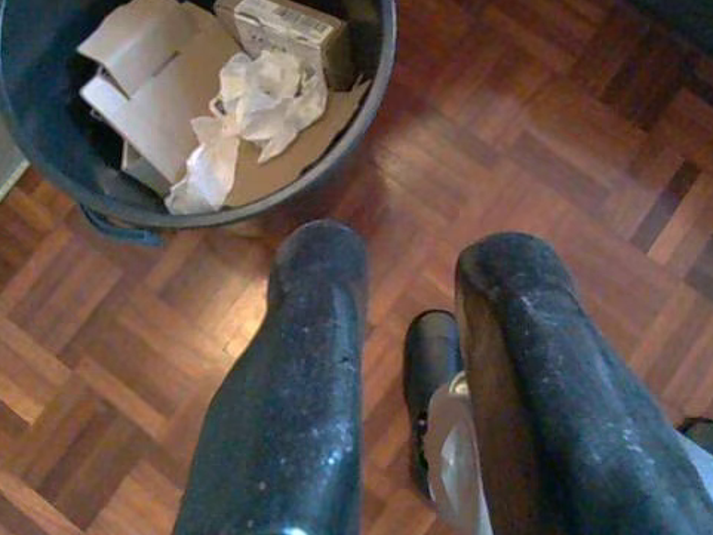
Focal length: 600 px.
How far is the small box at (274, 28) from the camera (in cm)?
58.3
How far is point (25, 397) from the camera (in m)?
0.656
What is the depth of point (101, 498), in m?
0.636
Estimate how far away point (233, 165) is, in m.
0.543
